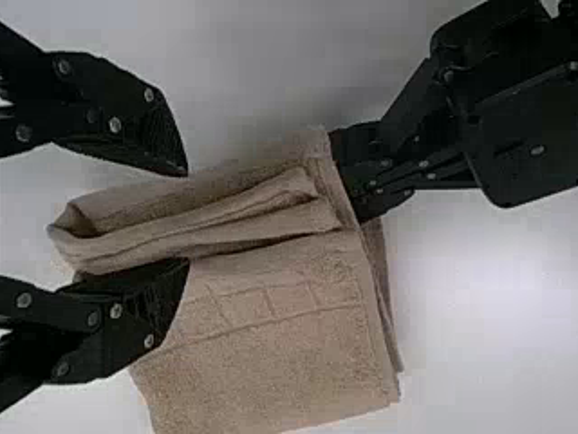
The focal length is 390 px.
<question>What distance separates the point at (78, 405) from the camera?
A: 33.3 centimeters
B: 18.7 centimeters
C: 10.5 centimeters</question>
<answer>A</answer>
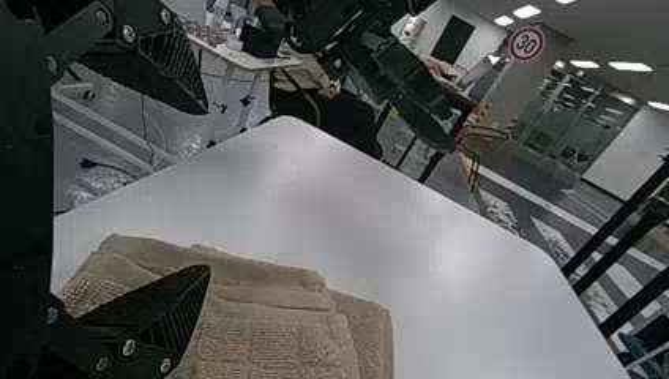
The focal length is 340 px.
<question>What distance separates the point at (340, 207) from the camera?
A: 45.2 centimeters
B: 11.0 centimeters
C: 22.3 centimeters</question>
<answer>A</answer>
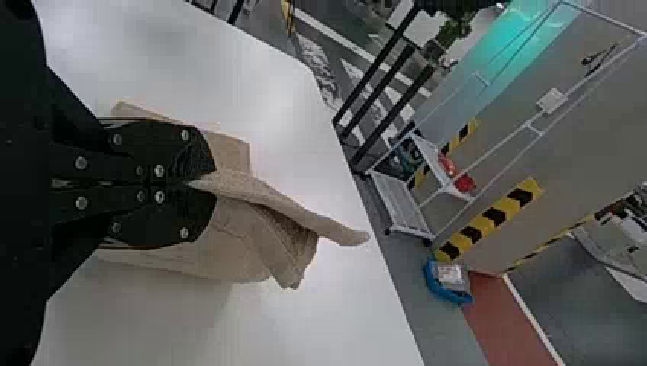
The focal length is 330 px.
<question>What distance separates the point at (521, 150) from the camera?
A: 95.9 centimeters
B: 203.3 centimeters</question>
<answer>B</answer>
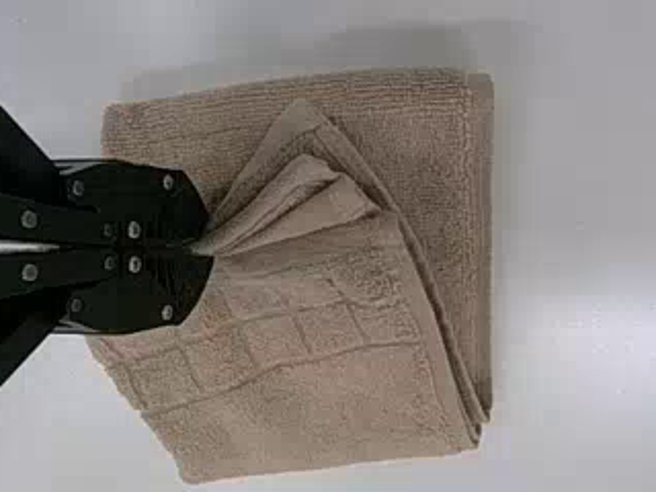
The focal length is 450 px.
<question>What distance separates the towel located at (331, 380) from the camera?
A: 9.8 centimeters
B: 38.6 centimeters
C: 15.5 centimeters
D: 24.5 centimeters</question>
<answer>D</answer>
